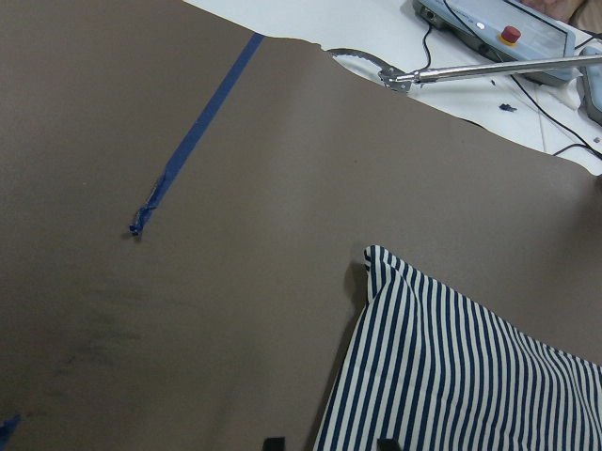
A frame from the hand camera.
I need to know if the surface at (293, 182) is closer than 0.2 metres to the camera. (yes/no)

No

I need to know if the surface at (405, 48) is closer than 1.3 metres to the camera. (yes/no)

Yes

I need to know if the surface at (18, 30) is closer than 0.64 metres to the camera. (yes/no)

Yes

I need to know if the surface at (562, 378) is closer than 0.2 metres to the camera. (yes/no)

No

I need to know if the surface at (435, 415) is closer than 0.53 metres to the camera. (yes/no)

Yes

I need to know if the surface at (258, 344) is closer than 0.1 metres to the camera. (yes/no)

No

